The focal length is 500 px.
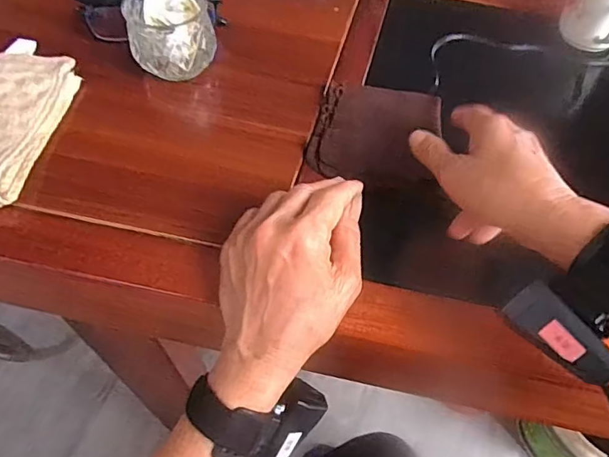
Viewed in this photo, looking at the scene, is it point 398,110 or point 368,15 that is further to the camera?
point 368,15

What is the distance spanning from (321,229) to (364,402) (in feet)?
2.607

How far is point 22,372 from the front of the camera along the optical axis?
104.5 centimetres

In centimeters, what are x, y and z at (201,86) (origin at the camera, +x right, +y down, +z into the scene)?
(-9.9, -13.7, 50.5)

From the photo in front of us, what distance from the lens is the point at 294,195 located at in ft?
1.112

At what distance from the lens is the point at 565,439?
0.794 meters

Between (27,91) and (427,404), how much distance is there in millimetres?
848

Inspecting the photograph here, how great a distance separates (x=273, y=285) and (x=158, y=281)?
9.69 inches

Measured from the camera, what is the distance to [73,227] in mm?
453

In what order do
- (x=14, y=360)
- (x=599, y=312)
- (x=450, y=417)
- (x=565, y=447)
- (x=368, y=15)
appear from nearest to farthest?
1. (x=599, y=312)
2. (x=368, y=15)
3. (x=565, y=447)
4. (x=450, y=417)
5. (x=14, y=360)

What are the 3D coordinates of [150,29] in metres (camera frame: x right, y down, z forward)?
(-0.136, -0.179, 0.474)

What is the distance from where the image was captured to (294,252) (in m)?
0.303

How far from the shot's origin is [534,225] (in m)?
0.282

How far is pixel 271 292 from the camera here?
309mm

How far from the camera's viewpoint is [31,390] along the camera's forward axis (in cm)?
102.4

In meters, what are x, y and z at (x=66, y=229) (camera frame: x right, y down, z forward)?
(-0.204, 0.002, 0.452)

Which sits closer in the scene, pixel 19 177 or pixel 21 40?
pixel 19 177

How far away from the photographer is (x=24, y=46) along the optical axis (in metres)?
0.502

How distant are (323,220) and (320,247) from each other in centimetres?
1.9

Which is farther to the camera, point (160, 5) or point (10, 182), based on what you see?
point (160, 5)

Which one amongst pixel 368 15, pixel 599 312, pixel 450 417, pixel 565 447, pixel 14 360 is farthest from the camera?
pixel 14 360

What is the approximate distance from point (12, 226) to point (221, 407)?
0.252m

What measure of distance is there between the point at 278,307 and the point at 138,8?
0.316 meters
